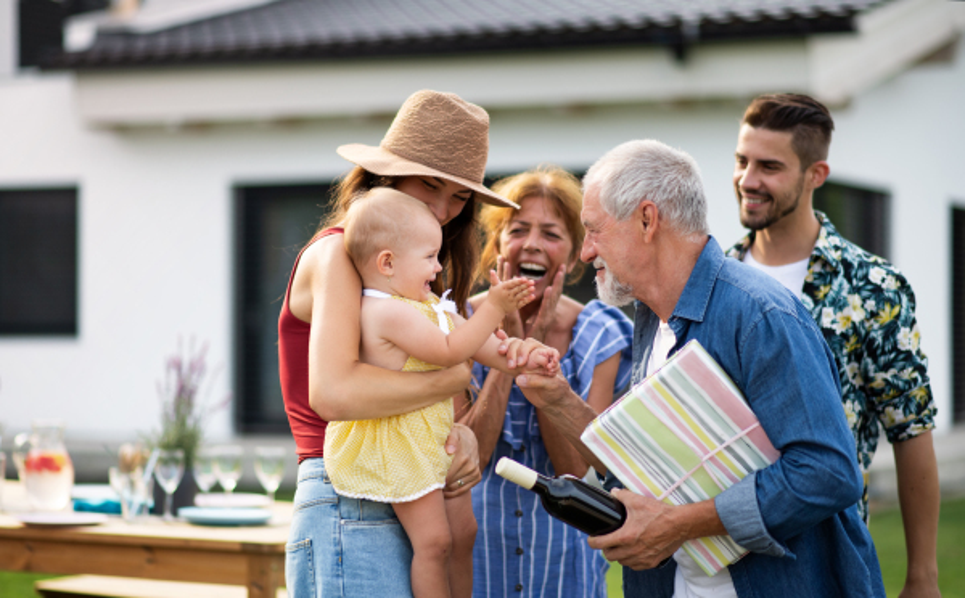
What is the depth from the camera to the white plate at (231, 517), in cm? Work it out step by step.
Edge pixels: (179, 516), (271, 517)
Real span parallel to the image plane ~ 35.1 cm
Span in the image = sqrt((271 - 179)**2 + (517 - 516)**2) = 92 px
Focal length ~ 950 px
Depth = focal length * real span / span in the image = 950 * 35.1 / 92 = 362.4 cm
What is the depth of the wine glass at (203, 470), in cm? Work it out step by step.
Edge pixels: (199, 449), (208, 492)
Real span parallel to the image plane ~ 18.0 cm
Span in the image = sqrt((208 - 199)**2 + (492 - 449)**2) = 44 px
Depth = focal length * real span / span in the image = 950 * 18.0 / 44 = 388.6 cm
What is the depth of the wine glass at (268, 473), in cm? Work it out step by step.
Edge pixels: (271, 446), (271, 499)
Real span parallel to the image plane ~ 21.6 cm
Span in the image = 499 - 446 = 53 px
Depth = focal length * real span / span in the image = 950 * 21.6 / 53 = 387.2 cm
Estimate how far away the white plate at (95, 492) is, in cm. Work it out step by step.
Edge pixels: (70, 492), (116, 492)
Real span parallel to the image plane ~ 19.8 cm
Span in the image = 116 - 70 = 46 px
Depth = focal length * real span / span in the image = 950 * 19.8 / 46 = 408.9 cm
